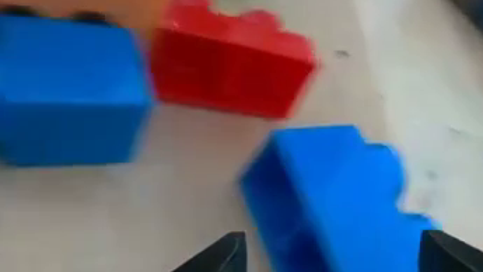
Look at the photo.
Q1. To tow the blue block seen at 335,232 over to the red block seen at 231,56, which way should the robot drag it, right or left?
A1. left

Q2. Explaining to a person looking back at the camera: is the blue block seen at 335,232 on their right or left relative to the red block seen at 231,56?
A2. left

